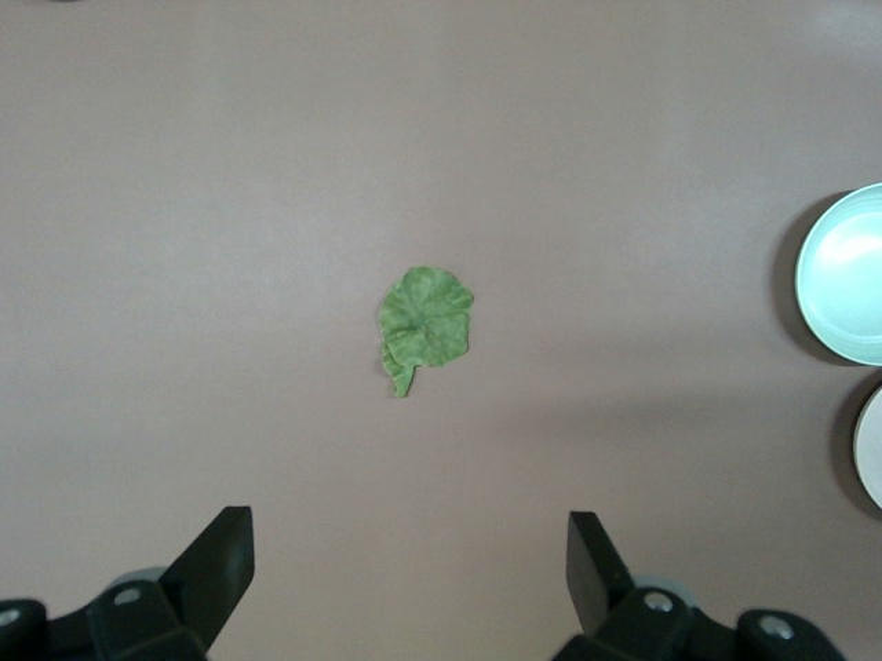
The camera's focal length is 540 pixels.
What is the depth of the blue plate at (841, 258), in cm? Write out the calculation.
True span ~ 16.5 cm
Edges: (838, 201), (838, 353)
Span in the image = 353 - 201 = 152 px
Depth = focal length * true span / span in the image = 540 * 16.5 / 152 = 58.6 cm
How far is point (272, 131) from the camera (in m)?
0.596
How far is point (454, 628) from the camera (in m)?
0.636
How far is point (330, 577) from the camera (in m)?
0.635
